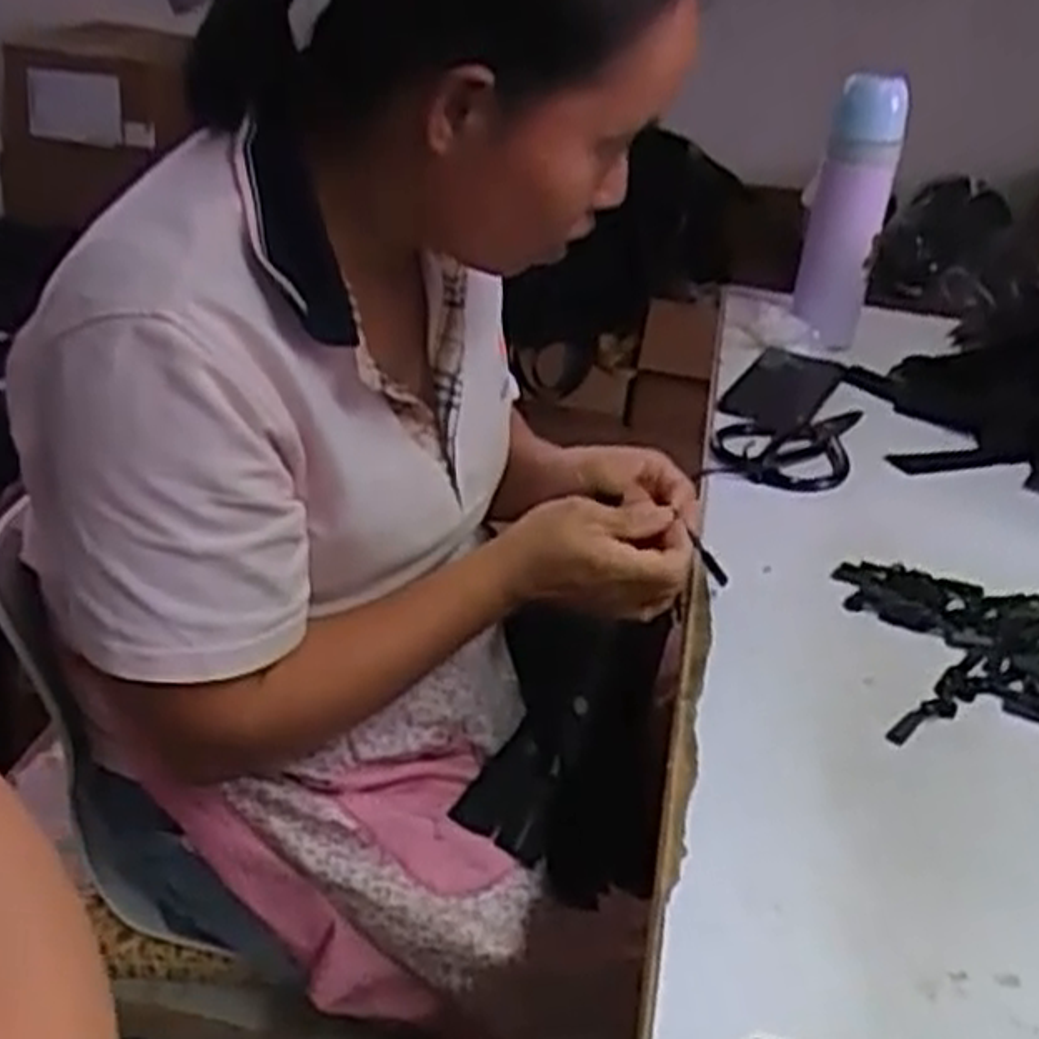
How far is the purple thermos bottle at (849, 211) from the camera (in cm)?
115.4
